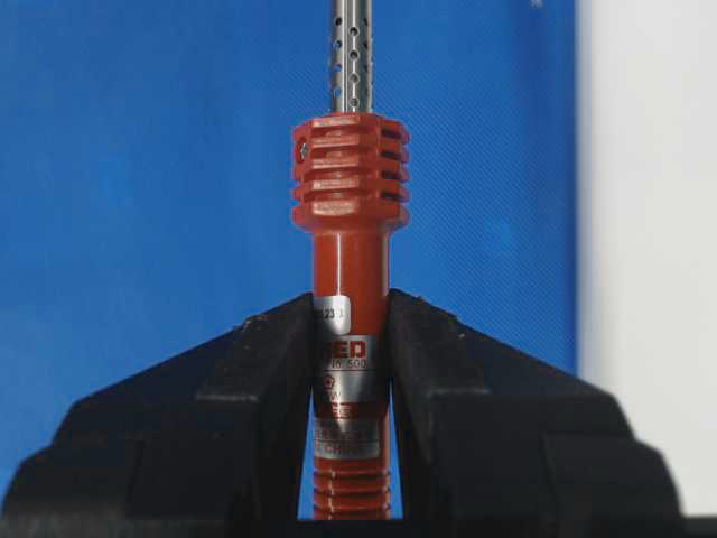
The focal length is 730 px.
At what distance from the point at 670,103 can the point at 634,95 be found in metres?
0.01

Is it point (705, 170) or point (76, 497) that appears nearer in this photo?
point (76, 497)

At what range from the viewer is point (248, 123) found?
0.835ft

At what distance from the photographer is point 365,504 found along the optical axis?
0.15 metres

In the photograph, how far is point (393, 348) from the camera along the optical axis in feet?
0.49

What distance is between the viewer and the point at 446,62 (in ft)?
0.82

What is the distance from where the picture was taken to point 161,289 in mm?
264

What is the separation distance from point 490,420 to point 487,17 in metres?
0.20

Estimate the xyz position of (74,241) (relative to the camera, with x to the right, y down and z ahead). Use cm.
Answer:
(-10.1, -1.4, 26.2)

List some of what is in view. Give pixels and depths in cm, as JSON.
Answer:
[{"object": "soldering iron", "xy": [351, 224], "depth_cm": 15.0}]

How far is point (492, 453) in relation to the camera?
0.08m

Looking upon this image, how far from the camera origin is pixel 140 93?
252 mm

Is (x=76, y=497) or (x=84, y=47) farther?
(x=84, y=47)

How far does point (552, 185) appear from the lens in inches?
10.09

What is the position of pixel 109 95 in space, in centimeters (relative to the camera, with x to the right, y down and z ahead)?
(-8.5, -6.4, 25.2)

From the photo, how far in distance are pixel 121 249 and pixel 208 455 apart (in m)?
0.20

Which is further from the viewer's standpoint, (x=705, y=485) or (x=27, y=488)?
(x=705, y=485)

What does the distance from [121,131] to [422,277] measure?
118 millimetres
